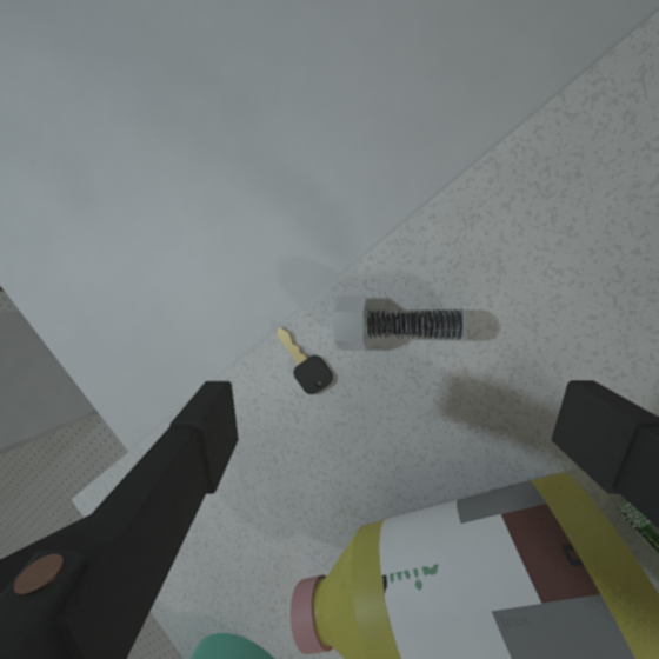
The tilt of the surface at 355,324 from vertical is 90 degrees.
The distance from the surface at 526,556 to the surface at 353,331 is 109 millimetres.
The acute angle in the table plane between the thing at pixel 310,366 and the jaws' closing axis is 53 degrees.
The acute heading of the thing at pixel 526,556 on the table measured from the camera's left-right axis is 27 degrees.
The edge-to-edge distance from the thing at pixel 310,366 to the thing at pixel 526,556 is 76 millimetres.
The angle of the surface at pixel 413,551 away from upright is 18 degrees.
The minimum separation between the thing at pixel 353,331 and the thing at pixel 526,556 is 71 millimetres.
